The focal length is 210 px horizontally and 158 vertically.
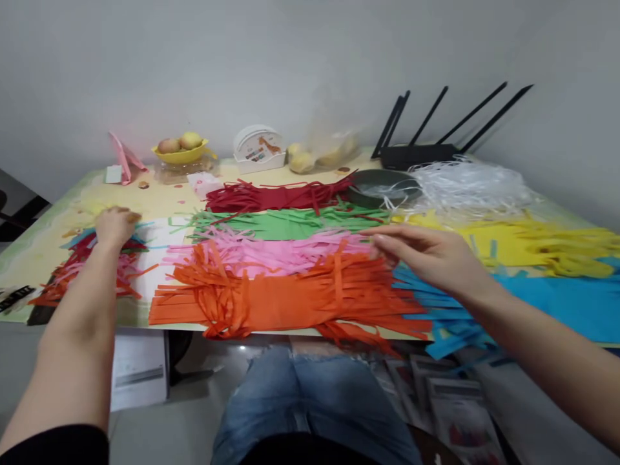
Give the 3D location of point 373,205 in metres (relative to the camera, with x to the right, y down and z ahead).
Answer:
(0.147, -0.091, 0.625)

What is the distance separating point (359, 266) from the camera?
47.1cm

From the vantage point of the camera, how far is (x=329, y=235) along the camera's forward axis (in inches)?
19.99

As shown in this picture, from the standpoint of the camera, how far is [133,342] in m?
0.478

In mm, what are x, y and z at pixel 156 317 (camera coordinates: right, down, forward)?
(-281, 222, 321)

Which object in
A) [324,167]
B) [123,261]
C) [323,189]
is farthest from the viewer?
[324,167]

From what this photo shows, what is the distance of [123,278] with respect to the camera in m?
0.354

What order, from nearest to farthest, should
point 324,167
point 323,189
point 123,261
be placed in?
point 123,261 < point 323,189 < point 324,167

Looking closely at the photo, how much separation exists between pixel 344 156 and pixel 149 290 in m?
0.774

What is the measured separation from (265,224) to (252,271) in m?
0.176

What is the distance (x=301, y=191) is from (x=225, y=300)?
46.0cm

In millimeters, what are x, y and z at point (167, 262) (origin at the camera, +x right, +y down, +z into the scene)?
(-318, 94, 403)

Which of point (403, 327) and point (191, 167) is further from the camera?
point (191, 167)

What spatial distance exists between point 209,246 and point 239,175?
432mm

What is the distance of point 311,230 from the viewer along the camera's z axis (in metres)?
0.541

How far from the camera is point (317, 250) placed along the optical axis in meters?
0.470

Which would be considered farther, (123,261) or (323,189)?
(323,189)

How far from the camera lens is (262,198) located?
2.007ft

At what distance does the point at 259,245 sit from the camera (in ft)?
1.569

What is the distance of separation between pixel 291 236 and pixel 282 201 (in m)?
0.166

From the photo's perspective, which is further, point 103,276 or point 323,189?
point 323,189

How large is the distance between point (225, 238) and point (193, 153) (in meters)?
0.441

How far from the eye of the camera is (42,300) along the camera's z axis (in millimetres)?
262
